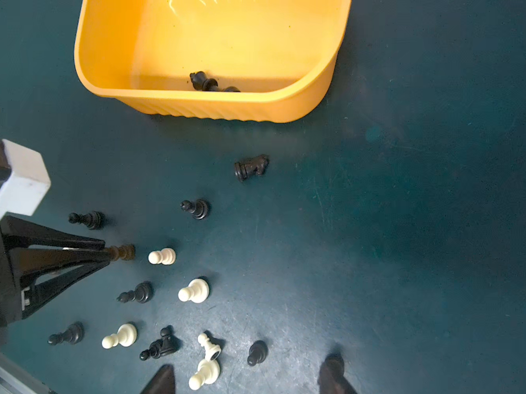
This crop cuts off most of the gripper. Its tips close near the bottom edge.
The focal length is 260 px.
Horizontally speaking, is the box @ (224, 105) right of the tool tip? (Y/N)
N.
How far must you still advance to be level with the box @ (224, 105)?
About 170mm.
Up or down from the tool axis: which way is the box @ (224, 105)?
Up.
